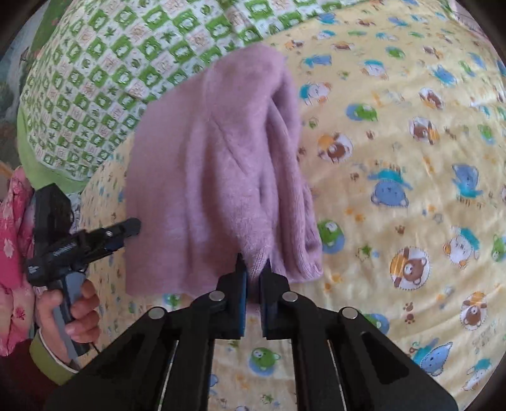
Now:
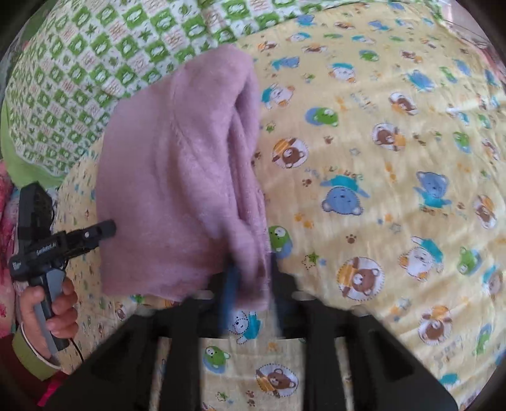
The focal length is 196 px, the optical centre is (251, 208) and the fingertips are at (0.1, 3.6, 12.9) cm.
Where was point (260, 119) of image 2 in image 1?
[301, 115]
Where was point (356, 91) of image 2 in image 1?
[390, 87]
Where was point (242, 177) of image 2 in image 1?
[287, 172]
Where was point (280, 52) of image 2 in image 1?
[309, 49]
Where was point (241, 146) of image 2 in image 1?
[284, 141]
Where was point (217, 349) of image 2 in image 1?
[266, 350]
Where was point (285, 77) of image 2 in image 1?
[319, 74]
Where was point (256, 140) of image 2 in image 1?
[299, 135]
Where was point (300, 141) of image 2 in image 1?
[344, 136]
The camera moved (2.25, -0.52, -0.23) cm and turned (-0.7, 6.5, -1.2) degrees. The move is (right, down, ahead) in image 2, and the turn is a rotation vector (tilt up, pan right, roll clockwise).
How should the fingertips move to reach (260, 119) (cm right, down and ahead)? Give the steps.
Same point in image 1: (301, 115)
Lens distortion: too large to triangulate
Estimated depth ~ 18.1 cm
Right of the camera ~ 0.9 cm
Down from the camera ~ -8.8 cm
From the fingertips = (right, down, depth) - fingertips = (0.9, -8.8, 18.1) - (0.1, 3.6, 12.9) = (0.8, -12.4, 5.2) cm
Between the fingers? no
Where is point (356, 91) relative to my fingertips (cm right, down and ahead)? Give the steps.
Same point in image 1: (390, 87)
Lens distortion: too large to triangulate
Estimated depth ~ 14.5 cm
Right of the camera ~ 10.2 cm
Down from the camera ~ -11.4 cm
From the fingertips = (right, down, depth) - fingertips = (10.2, -11.4, 14.5) - (0.1, 3.6, 12.9) = (10.1, -15.0, 1.6) cm
Between the fingers? no
